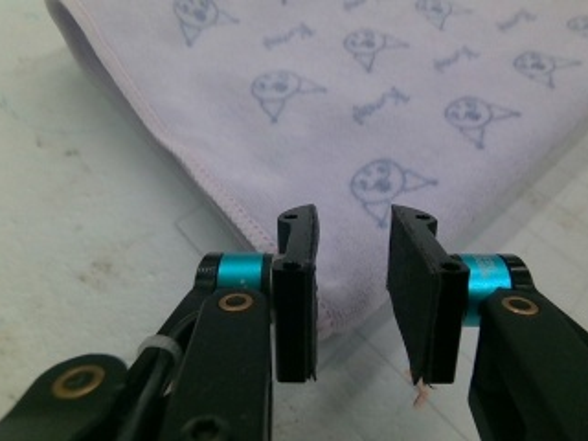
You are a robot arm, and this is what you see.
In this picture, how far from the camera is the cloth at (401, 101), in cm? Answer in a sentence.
In this image, the depth of the cloth at (401, 101) is roughly 17 centimetres.
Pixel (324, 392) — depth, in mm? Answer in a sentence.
Looking through the camera, pixel (324, 392) is about 117 millimetres away.
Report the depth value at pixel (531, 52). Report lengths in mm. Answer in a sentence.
In this image, the depth of pixel (531, 52) is roughly 186 millimetres.
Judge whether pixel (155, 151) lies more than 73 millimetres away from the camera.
Yes
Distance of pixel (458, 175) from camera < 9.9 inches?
Yes
